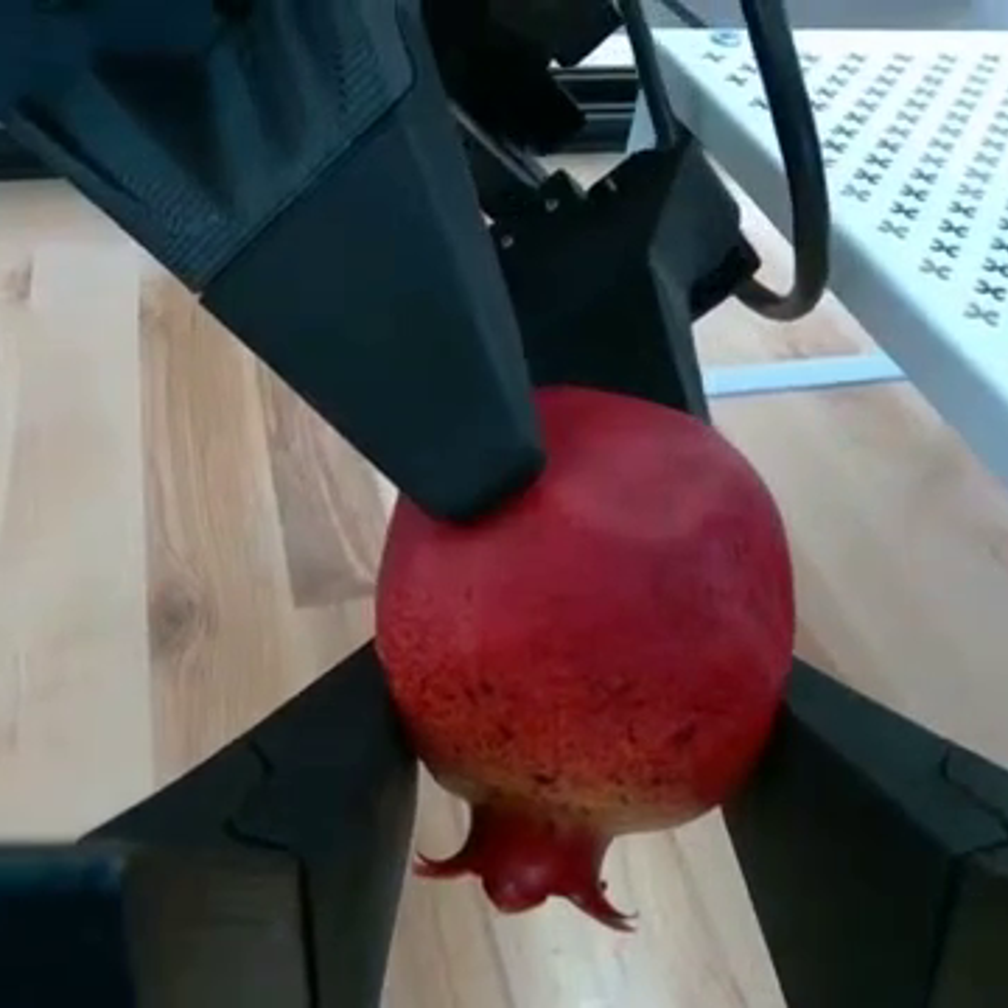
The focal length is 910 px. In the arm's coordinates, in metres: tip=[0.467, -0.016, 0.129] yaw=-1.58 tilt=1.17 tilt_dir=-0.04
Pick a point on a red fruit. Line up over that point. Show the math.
Red fruit: at (586, 614)
Where the gripper would land: (568, 663)
Gap right in the picture ≈ -0.004 m
Gap up in the picture ≈ -0.015 m, after correcting for the viewing angle (in raw pixels, the point is above the landing spot)
Picture right, in the arm's axes = (cos(yaw), sin(yaw)) = (cos(-1.58), sin(-1.58)) = (-0.009, -1.000)
Picture up, in the arm's axes = (-sin(yaw), cos(yaw)) = (1.000, -0.009)
Move = gap right * picture right + gap up * picture up = -0.004 * (-0.009, -1.000) + (-0.015) * (1.000, -0.009) = (-0.015, 0.004) m
Goal = tip + move = (0.467, -0.016) + (-0.015, 0.004) = (0.452, -0.012) m
Length of the move = sqrt((-0.015)^2 + 0.004^2) = 0.016 m
Lined up before moving (within 0.02 m)? 0.016 < 0.02, so yes
